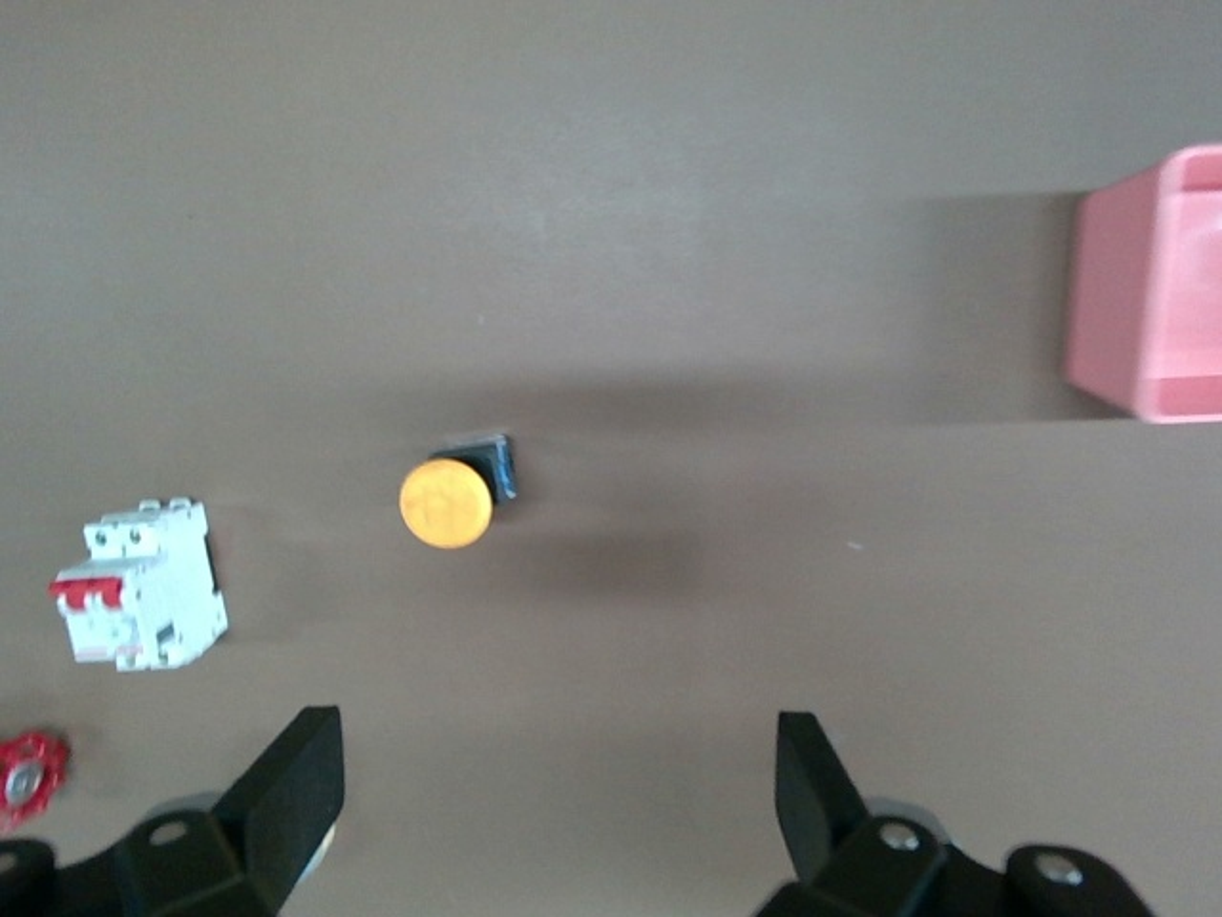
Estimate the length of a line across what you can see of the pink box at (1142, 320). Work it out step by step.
True span ≈ 10.2 cm
Endpoints: (1142, 172), (1142, 419)
Apparent span = 419 - 172 = 247 px
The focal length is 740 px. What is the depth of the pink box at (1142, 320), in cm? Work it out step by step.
Depth = focal length · true span / apparent span = 740 · 10.2 / 247 = 30.6 cm
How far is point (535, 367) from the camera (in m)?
0.382
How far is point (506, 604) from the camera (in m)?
0.411
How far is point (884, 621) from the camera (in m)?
0.409
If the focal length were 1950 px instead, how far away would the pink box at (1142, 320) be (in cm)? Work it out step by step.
Depth = focal length · true span / apparent span = 1950 · 10.2 / 247 = 80.5 cm
